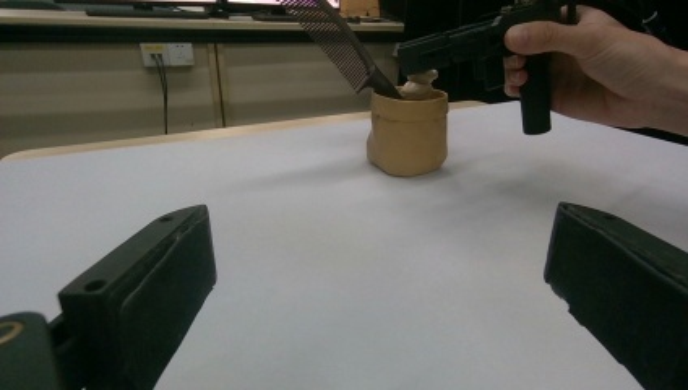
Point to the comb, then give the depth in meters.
(341, 44), 0.32 m
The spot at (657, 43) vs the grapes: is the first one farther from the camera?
Not found
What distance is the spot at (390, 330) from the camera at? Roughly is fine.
0.19 m
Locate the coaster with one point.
No coaster visible
